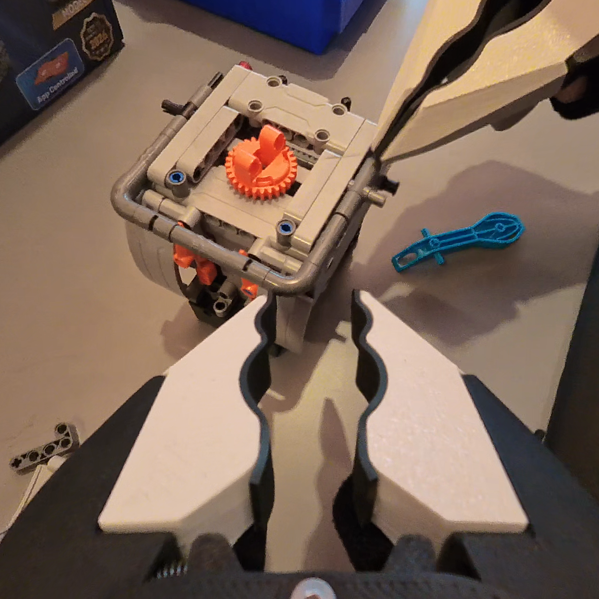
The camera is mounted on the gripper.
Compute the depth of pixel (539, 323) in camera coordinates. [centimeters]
25.0 cm

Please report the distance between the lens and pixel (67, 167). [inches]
11.5 in

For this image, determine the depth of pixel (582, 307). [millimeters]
253 mm

